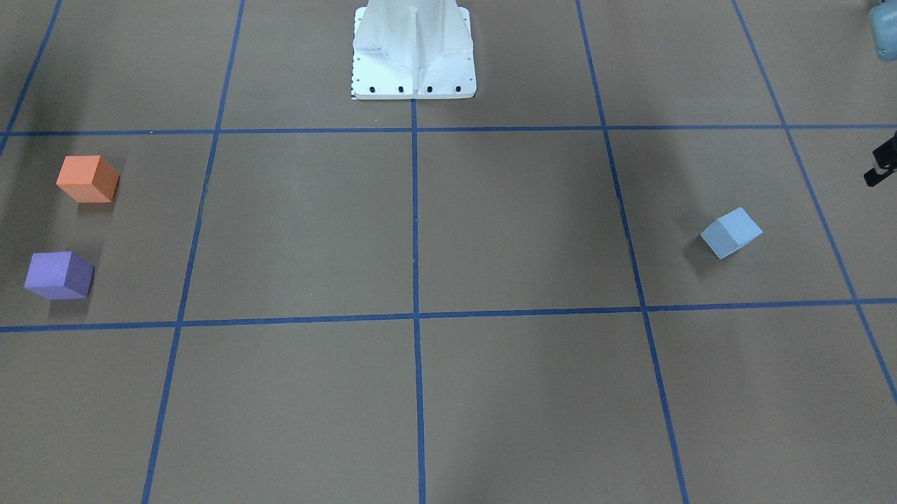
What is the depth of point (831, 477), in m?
0.76
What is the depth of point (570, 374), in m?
0.81
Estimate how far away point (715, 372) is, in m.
0.81
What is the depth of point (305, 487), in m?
0.72
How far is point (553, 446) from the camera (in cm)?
75.4
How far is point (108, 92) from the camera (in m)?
1.00
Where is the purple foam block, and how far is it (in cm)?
(57, 276), 76.9 cm
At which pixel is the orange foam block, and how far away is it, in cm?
(87, 178), 84.2 cm
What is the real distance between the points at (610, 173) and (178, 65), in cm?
93.6
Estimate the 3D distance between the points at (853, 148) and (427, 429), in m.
1.06
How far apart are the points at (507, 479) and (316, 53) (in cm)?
93.4
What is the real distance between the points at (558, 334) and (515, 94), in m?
0.53
